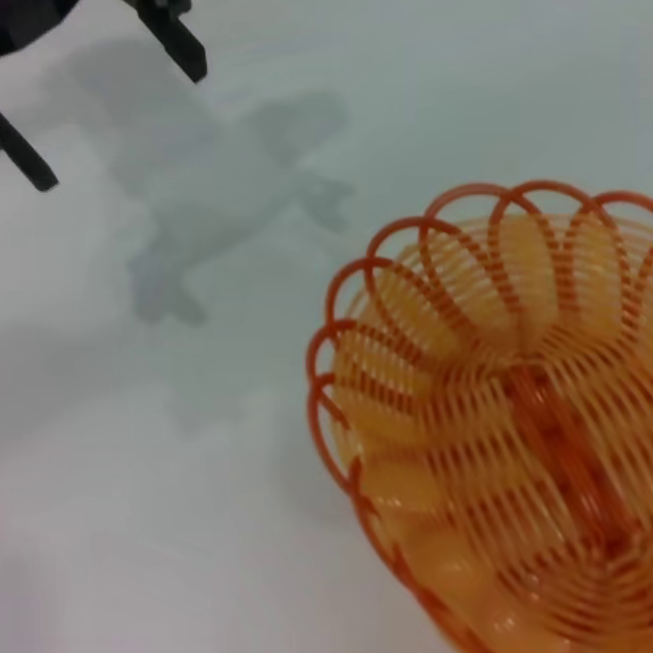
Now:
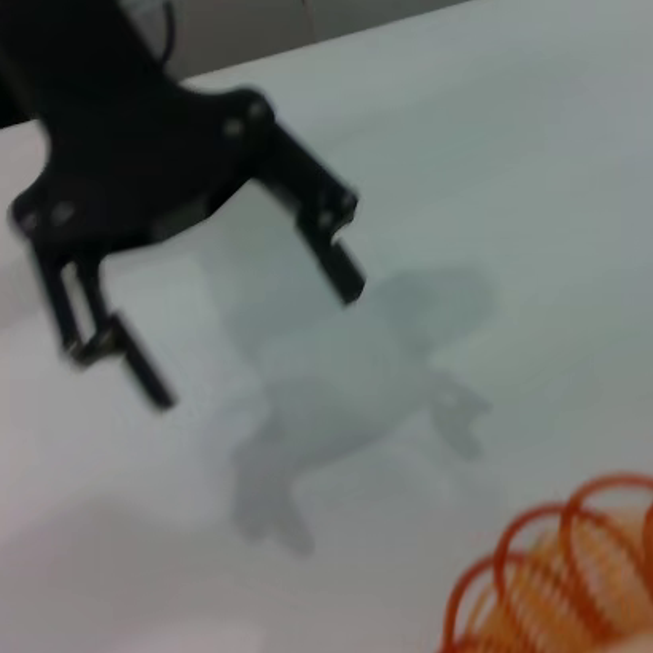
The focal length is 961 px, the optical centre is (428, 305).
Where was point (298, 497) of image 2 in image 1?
[189, 286]
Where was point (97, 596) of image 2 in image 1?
[19, 387]
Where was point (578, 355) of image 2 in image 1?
[427, 139]
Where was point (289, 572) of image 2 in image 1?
[187, 341]
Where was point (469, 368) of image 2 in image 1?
[331, 164]
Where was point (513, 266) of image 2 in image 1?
[365, 79]
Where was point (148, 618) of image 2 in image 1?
[67, 395]
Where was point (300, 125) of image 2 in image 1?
out of view
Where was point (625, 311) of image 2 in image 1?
[465, 98]
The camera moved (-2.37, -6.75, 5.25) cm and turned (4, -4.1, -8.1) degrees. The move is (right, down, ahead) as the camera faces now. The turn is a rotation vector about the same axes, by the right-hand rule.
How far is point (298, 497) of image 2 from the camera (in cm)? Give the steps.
Match in image 1: (189, 286)
Lens distortion: small
With the camera's turn undone = (189, 286) rotated by (-4, 4.1, 8.1) degrees = (261, 325)
Disparity in y = 325 − 497 = -172 px
Pixels from centre = 325 − 305 = 20 px
Depth = (focal length × move down − pixels from centre × move ahead) ÷ disparity = (961 × (-6.75) − 20 × 5.25) ÷ (-172) = (-6486.75 − 105) ÷ (-172) = -6591.75 ÷ (-172) = 38.3 cm
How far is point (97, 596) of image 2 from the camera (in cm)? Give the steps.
Match in image 1: (19, 387)
Lens distortion: small
With the camera's turn undone = (19, 387) rotated by (-4, 4.1, 8.1) degrees = (84, 399)
Disparity in y = 399 − 596 = -197 px
Pixels from centre = 399 − 305 = 94 px
Depth = (focal length × move down − pixels from centre × move ahead) ÷ disparity = (961 × (-6.75) − 94 × 5.25) ÷ (-197) = (-6486.75 − 493.5) ÷ (-197) = -6980.25 ÷ (-197) = 35.4 cm
